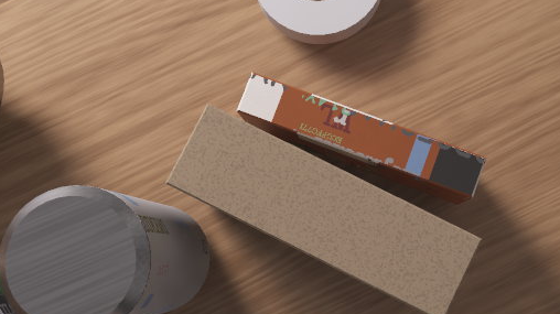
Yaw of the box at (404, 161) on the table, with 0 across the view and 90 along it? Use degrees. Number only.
21
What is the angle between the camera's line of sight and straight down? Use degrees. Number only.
8
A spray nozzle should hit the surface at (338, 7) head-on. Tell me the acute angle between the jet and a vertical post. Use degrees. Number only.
0
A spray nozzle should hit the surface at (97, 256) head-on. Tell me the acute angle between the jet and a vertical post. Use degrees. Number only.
0
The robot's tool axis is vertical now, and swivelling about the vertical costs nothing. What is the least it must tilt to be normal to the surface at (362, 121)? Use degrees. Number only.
0
